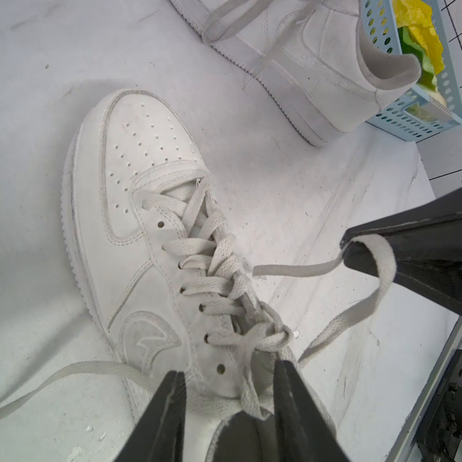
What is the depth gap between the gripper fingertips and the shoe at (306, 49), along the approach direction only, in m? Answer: Approx. 0.230 m
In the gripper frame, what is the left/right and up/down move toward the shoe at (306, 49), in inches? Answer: Right: 3.4 in and up: 4.8 in
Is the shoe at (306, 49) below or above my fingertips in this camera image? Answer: Above
